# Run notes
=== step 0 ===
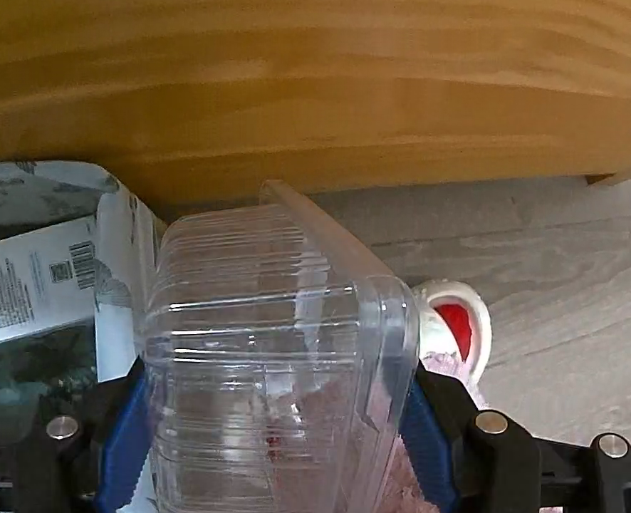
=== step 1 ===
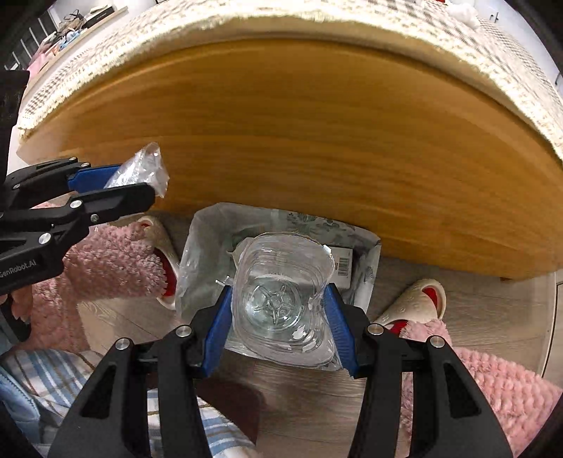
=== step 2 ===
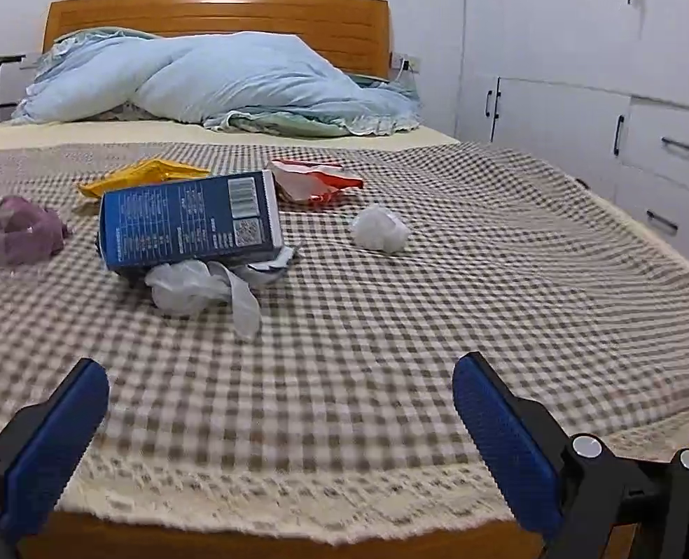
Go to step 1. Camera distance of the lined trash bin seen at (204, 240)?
about 33.5 centimetres
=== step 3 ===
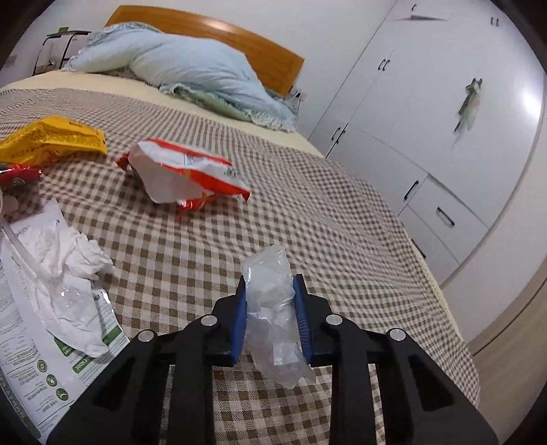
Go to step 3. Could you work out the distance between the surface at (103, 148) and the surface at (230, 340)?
about 26.1 centimetres
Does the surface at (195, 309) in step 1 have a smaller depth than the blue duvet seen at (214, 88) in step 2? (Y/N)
Y
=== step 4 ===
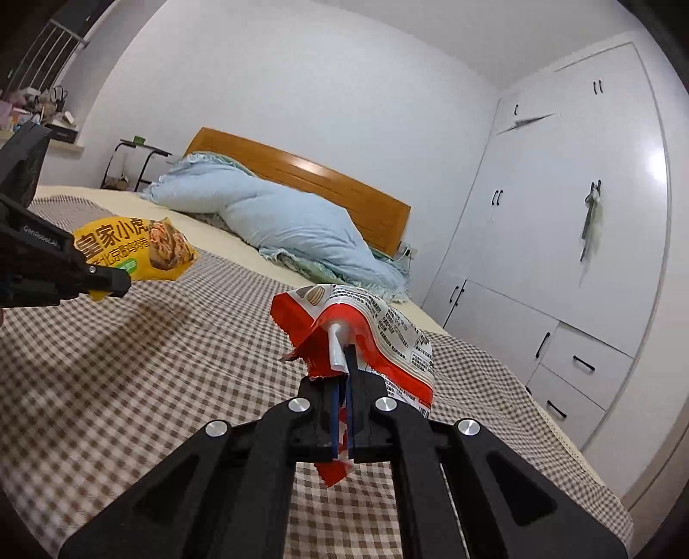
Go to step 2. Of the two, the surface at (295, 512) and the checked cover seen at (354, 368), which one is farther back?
the checked cover seen at (354, 368)
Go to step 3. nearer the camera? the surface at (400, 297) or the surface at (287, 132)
the surface at (400, 297)
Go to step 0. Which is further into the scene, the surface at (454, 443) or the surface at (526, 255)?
the surface at (526, 255)
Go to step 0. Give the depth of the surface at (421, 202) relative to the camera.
about 44.7 centimetres
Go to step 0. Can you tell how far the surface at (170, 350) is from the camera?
about 9.4 centimetres
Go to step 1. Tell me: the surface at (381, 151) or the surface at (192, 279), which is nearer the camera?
the surface at (381, 151)
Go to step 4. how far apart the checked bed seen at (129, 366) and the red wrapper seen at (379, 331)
about 23.5 centimetres
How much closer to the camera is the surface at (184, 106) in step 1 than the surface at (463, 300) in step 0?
28.0 centimetres
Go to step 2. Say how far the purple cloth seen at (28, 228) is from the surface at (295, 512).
about 31.5 centimetres
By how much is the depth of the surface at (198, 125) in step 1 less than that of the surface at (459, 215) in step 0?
30.1 centimetres
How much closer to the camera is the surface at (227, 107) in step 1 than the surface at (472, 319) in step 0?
28.8 centimetres
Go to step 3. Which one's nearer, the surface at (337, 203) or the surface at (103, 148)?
the surface at (103, 148)
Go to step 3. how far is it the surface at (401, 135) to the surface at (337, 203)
about 92.8 centimetres
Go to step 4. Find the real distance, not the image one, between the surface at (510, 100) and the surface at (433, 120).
about 81.1 centimetres
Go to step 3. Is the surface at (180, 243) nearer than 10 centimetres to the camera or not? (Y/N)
N
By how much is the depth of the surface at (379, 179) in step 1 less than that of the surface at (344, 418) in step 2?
4.4 centimetres
